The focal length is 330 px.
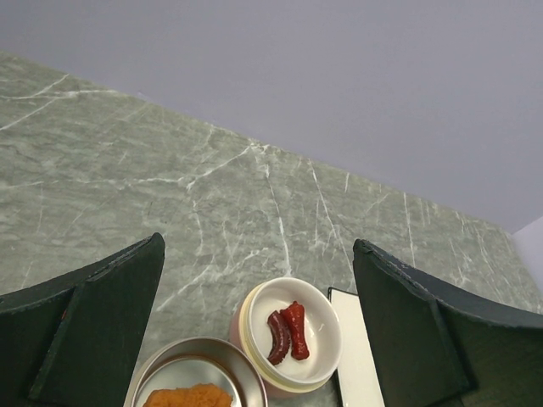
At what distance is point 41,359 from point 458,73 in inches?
25.10

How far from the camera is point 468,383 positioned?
6.4 cm

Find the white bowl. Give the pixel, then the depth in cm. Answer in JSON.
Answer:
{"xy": [254, 305], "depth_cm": 35.5}

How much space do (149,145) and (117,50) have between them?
0.486 feet

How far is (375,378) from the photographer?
1.274ft

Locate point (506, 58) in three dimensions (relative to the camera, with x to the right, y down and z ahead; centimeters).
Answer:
(37.7, -23.4, 52.3)

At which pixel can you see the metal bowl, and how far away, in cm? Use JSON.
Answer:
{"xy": [212, 351], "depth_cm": 30.7}

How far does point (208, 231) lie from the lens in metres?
0.430

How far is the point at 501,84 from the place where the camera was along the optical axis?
0.554m

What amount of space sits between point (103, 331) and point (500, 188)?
0.856 m

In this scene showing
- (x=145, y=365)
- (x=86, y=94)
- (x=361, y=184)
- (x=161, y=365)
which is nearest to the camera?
(x=145, y=365)

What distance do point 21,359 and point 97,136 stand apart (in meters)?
0.440

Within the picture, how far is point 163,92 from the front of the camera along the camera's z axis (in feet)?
1.736

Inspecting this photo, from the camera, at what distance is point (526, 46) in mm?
507

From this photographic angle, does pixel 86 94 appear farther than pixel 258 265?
Yes

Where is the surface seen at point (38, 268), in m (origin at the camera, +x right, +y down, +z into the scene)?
(-0.223, 0.060, 0.316)

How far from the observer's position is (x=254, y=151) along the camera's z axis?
0.576 m

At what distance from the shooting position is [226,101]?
548 millimetres

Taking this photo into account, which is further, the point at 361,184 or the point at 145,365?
the point at 361,184
